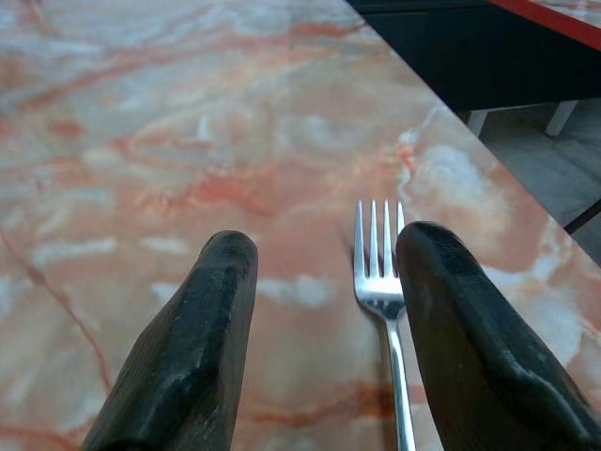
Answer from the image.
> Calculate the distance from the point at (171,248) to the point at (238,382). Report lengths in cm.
approx. 11.4 centimeters
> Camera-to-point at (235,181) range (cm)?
approx. 21.3 centimeters
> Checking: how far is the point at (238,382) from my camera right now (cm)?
approx. 7.6 centimeters
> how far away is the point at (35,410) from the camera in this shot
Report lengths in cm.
approx. 12.6 centimeters
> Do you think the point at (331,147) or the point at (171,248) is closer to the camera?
the point at (171,248)
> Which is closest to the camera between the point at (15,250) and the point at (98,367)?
the point at (98,367)
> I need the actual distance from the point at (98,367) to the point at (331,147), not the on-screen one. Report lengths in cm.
approx. 16.9 centimeters
